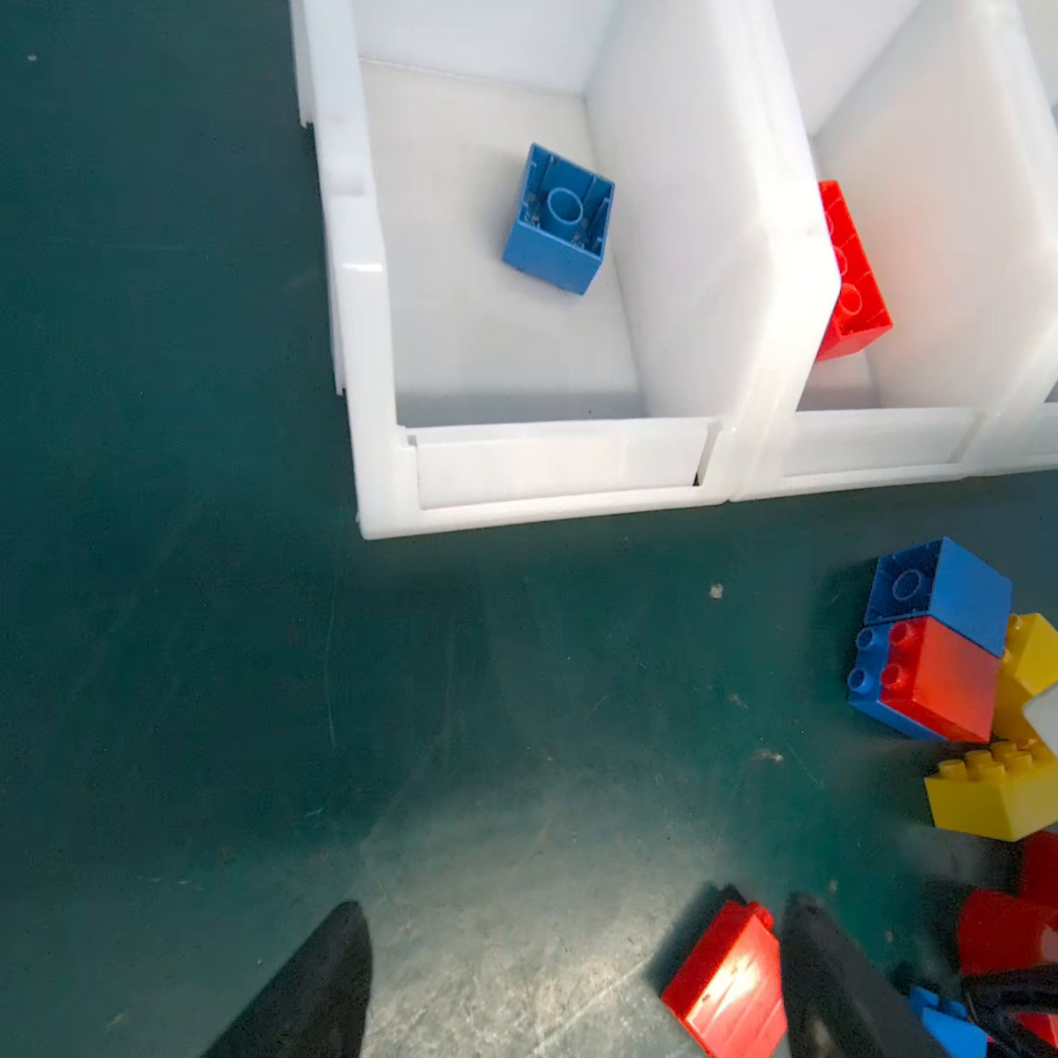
estimated width of the blue lego at [557, 240]: 3.3 cm
larger camera distance the yellow lego at [1000, 794] or the red lego at [722, 993]: the yellow lego
